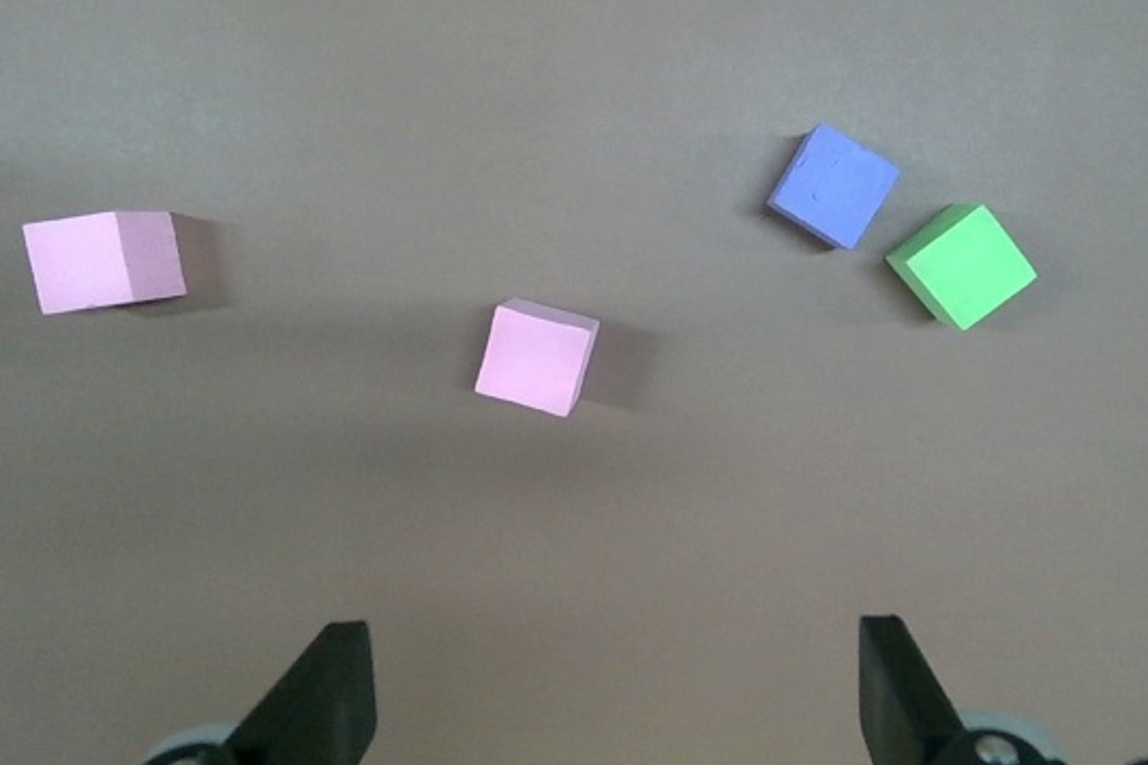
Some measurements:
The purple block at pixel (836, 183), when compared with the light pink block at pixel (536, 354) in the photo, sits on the right.
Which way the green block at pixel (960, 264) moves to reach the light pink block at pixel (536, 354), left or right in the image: left.
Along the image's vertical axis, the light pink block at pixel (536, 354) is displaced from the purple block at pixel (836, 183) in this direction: down.
